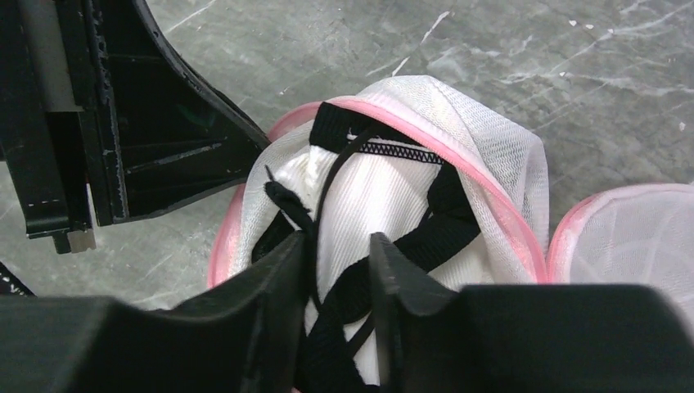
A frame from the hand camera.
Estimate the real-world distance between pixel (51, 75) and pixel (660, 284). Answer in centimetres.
30.0 centimetres.
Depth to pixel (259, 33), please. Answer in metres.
0.238 metres.
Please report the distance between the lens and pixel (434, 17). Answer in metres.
0.233 metres.
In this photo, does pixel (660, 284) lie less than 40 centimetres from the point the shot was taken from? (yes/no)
Yes.
